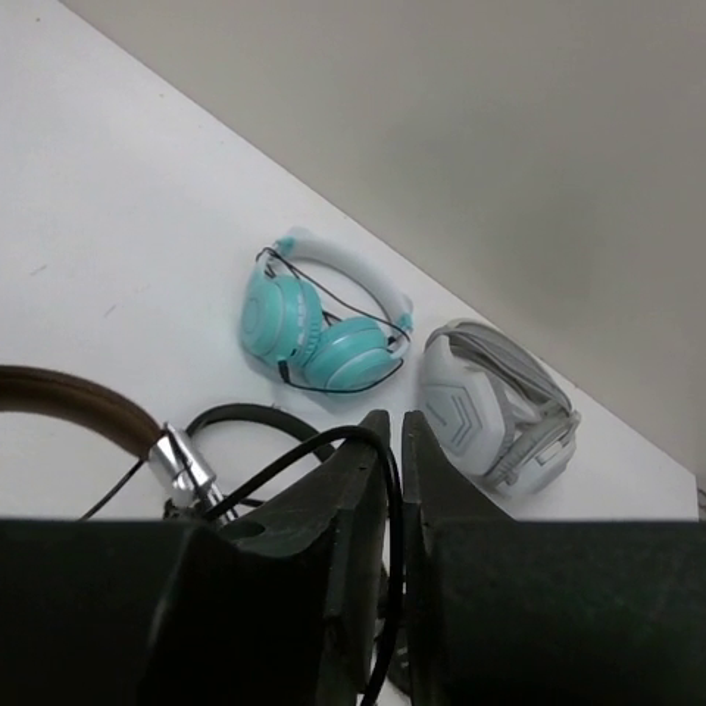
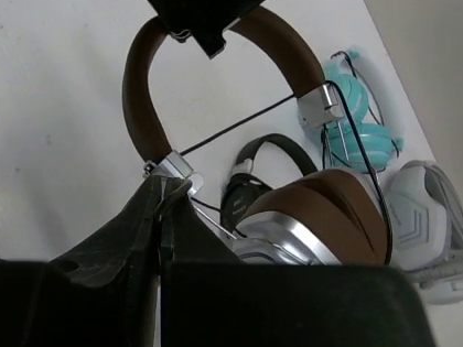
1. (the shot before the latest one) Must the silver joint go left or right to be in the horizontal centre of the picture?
right
